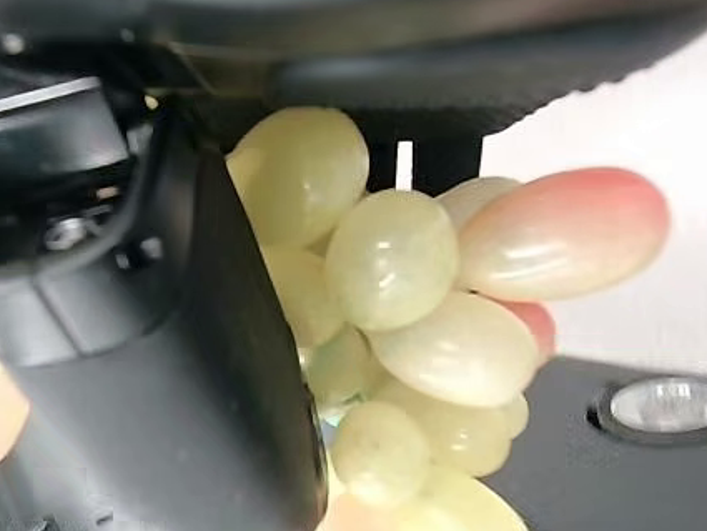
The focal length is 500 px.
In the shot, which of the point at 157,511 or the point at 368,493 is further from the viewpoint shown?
the point at 368,493

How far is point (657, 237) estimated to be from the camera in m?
0.093

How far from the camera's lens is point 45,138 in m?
0.050

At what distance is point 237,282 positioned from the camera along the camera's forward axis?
6.2 centimetres

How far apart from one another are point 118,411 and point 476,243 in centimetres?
6.9

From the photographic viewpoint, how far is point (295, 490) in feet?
0.275

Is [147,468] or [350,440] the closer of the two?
[147,468]

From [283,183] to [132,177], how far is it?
0.122 ft

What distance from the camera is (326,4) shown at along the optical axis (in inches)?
2.01

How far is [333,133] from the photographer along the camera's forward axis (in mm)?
83

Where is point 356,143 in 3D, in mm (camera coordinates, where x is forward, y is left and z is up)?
(85, 0, 20)

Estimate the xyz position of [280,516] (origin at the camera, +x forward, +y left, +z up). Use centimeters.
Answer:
(8.2, 1.3, -4.3)

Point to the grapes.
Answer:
(408, 308)

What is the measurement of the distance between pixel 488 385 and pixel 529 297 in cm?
1.9

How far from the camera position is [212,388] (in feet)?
0.196

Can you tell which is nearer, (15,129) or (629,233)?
(15,129)

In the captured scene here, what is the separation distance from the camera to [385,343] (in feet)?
0.325
